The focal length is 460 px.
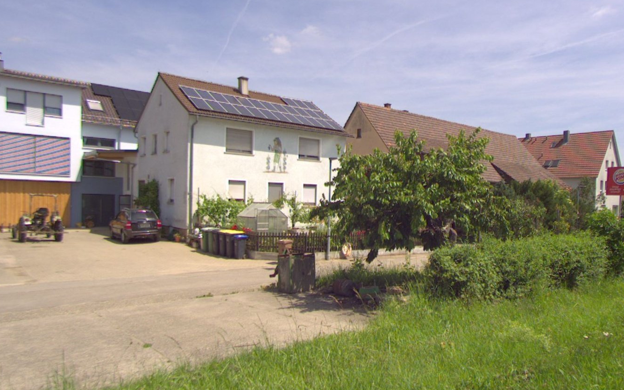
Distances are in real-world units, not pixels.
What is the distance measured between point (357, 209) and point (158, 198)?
2116 centimetres

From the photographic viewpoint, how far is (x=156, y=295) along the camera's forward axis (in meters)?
11.4

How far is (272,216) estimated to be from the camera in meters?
24.7

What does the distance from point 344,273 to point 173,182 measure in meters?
16.8

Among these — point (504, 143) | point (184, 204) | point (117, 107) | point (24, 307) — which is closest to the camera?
point (24, 307)

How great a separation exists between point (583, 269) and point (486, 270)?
417 centimetres

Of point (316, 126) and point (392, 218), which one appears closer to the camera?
point (392, 218)

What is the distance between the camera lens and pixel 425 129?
41.1 metres

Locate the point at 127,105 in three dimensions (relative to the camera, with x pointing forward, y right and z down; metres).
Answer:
(36.85, -13.81, -6.48)

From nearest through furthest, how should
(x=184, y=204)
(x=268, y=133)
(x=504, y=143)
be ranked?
(x=184, y=204)
(x=268, y=133)
(x=504, y=143)

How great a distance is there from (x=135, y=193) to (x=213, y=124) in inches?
376

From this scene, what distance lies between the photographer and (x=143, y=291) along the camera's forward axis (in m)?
12.1

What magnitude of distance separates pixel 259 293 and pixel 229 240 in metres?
8.19

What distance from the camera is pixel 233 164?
2634 cm

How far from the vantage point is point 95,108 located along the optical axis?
3483cm

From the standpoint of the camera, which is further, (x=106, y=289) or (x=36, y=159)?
(x=36, y=159)

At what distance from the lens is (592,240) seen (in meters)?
11.0

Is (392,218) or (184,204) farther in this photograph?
(184,204)

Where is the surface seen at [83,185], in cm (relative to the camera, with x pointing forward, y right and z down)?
(3336, -1549, -57)

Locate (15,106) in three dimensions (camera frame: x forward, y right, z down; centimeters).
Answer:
(3098, -1833, -527)

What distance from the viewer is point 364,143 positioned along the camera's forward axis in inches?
1494

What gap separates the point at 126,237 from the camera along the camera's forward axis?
24.1 meters

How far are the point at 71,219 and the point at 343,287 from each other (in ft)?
91.5
